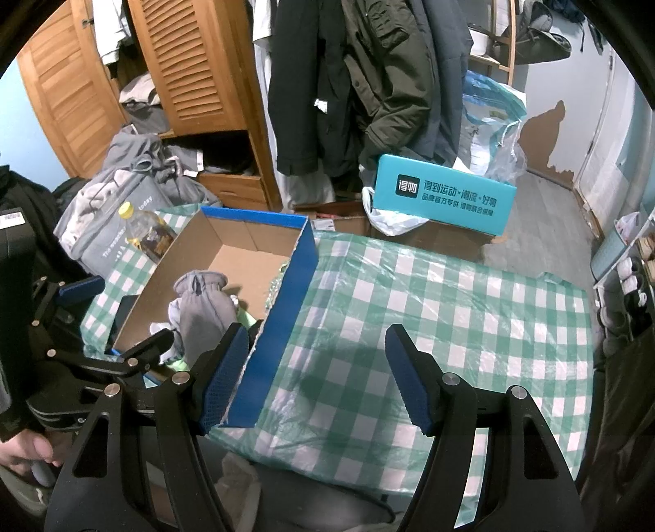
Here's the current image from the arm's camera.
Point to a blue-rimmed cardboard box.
(303, 270)
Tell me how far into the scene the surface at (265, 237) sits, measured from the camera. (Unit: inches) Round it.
17
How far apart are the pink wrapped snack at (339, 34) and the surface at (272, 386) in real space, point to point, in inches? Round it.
no pink wrapped snack visible
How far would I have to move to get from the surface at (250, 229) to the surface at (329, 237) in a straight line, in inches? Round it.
6
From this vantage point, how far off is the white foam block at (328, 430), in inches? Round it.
no white foam block in this image
